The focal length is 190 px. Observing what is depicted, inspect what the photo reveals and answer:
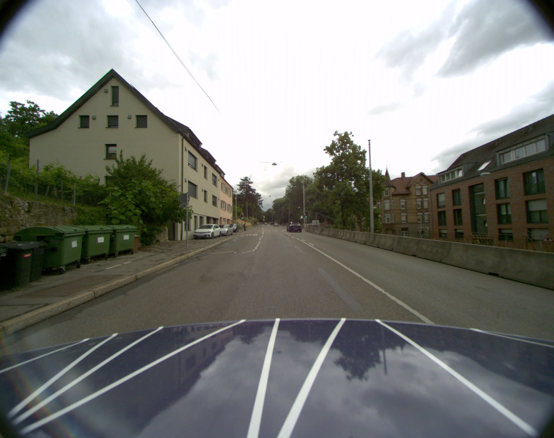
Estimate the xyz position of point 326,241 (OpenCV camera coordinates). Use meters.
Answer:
(3.56, 1.51, 14.18)

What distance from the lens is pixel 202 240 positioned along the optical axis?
18186 millimetres

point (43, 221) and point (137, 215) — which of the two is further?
point (137, 215)

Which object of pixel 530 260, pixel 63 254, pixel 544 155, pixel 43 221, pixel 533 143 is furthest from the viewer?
pixel 533 143

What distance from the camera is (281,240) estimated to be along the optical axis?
1675 centimetres

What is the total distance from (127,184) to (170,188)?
2730 mm

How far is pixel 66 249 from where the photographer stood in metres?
5.97

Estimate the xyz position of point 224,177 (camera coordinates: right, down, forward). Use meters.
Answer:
(-9.92, -8.02, 35.80)

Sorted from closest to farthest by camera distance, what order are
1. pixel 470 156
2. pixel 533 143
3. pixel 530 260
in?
1. pixel 530 260
2. pixel 533 143
3. pixel 470 156

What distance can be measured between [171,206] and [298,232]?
17.4 meters

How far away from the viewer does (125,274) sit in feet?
21.3

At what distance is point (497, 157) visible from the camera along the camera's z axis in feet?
72.7

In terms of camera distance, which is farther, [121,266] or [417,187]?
[417,187]

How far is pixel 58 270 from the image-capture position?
5.80 meters

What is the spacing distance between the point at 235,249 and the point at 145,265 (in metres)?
5.36

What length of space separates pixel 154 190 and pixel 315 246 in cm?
1001

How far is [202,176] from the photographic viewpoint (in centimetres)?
2191

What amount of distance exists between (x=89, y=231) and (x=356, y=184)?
22431mm

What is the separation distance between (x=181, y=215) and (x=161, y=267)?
7.17 metres

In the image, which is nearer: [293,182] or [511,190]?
[511,190]

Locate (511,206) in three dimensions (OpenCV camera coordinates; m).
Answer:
(24.48, -1.54, 20.43)

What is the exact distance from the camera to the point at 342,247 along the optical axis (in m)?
11.1

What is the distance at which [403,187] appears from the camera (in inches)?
1789
